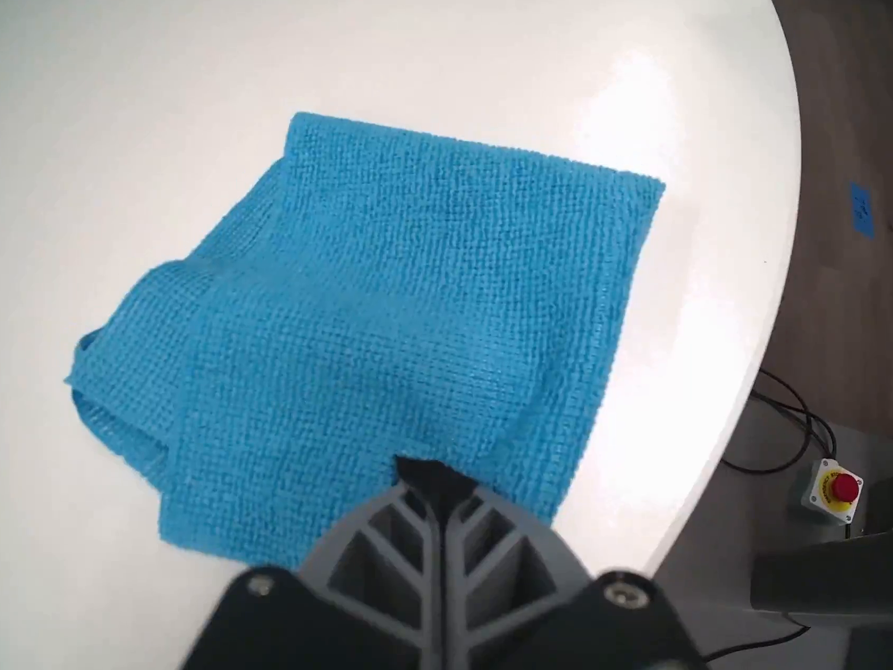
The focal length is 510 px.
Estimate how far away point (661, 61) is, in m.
0.19
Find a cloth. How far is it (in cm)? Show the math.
Position in the image: (407, 294)
Opposite edges: (123, 301), (599, 401)
Span in pixels = √((599 − 123)² + (401 − 301)²) = 486 px
Physical span ≈ 12.4 cm
Depth = focal length × physical span / span in pixels = 510 × 12.4 / 486 = 13.0 cm
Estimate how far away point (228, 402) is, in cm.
12.3
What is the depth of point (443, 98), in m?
0.18
